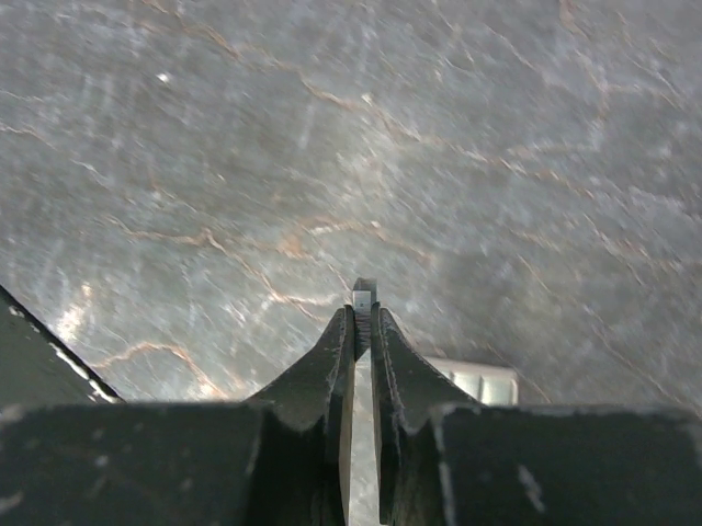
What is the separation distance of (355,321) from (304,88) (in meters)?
0.12

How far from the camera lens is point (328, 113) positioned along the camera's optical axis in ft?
0.71

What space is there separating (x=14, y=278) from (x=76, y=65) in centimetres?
12.8

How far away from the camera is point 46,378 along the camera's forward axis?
28.3 cm

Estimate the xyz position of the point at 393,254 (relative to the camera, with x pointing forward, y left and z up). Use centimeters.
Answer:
(21.7, -2.0, 0.4)

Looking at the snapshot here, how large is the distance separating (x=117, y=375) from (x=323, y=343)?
205 mm

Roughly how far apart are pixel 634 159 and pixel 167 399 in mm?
256

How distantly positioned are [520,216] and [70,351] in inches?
10.07

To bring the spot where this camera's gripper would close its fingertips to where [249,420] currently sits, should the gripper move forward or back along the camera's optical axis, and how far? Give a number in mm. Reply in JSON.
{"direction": "back", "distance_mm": 113}

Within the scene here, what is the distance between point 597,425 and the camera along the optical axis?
0.03 meters

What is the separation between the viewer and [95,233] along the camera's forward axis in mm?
262

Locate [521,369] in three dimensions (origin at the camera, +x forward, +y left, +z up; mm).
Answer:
(207, -76, -47)

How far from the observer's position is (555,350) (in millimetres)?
202

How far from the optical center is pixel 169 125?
24.1cm

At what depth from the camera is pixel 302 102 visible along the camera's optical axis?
22.0 centimetres

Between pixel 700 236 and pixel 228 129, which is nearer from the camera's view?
pixel 700 236

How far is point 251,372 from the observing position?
246 mm

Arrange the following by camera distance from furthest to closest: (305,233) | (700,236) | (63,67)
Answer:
(63,67), (305,233), (700,236)

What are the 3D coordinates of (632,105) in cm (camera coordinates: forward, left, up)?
(18.2, -11.1, 6.2)

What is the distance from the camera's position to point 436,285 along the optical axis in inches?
8.39

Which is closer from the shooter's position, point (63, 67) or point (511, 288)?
point (511, 288)

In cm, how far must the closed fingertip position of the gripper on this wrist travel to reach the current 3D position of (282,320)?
9.6

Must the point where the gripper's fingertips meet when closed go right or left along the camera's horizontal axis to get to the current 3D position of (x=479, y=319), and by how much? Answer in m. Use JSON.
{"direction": "right", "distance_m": 0.054}

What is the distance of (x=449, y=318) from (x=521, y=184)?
66 mm

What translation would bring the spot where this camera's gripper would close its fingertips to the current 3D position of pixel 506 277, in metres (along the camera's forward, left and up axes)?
(0.055, -0.064, 0.011)

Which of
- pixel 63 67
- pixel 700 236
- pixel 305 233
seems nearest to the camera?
pixel 700 236

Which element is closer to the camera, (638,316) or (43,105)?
(638,316)
